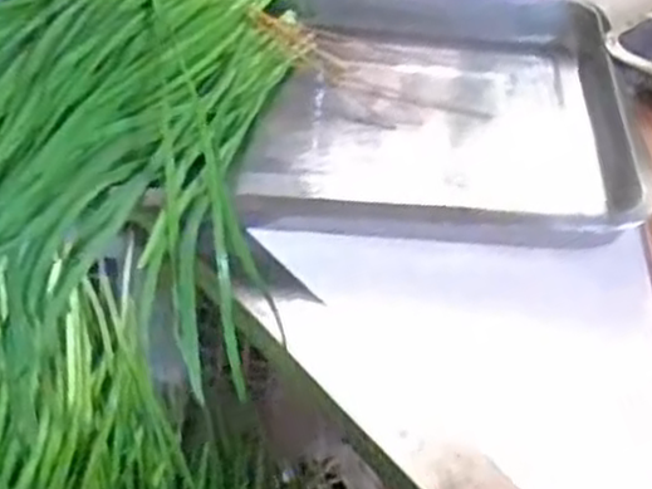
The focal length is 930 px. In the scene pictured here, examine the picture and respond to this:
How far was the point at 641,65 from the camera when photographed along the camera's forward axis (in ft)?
2.183

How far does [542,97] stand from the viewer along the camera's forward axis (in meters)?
0.686

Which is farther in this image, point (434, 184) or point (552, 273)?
point (434, 184)

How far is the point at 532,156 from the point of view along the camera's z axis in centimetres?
64.3

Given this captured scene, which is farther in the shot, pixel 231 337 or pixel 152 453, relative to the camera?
pixel 152 453

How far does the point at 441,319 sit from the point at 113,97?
0.797 feet

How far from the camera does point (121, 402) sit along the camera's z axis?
0.648m

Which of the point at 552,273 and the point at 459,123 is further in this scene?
the point at 459,123

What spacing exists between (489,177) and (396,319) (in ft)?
0.425

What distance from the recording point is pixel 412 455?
453 mm

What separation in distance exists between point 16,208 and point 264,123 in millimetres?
182

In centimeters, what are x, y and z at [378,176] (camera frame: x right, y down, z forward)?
(3.7, -4.7, 64.3)

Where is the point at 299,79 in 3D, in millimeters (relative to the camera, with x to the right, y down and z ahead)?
(-19, -122, 692)

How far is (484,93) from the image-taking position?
69.5cm

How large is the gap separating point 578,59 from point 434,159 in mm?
167

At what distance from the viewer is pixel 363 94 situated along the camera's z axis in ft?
2.269

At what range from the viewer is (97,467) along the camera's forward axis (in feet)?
2.017

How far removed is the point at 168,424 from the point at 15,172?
8.35 inches

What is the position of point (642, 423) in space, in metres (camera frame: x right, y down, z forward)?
(0.165, 0.093, 0.472)

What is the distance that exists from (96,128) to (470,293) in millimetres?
249

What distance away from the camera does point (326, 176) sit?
64.2 cm
